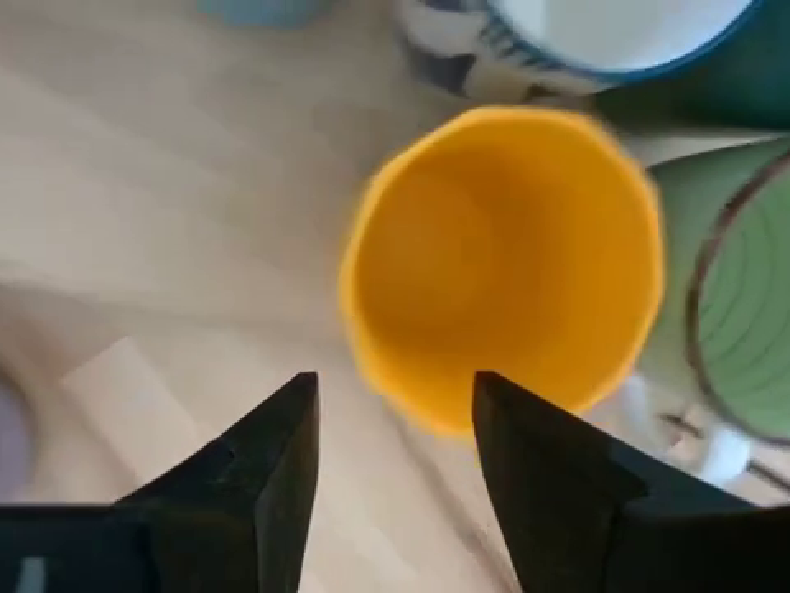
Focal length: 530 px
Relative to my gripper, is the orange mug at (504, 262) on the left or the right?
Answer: right
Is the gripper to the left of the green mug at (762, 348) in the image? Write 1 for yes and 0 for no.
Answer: 1
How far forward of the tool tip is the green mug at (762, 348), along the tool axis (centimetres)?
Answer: approx. 5.5 centimetres
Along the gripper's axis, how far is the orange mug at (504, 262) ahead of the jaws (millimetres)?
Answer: approx. 118 millimetres
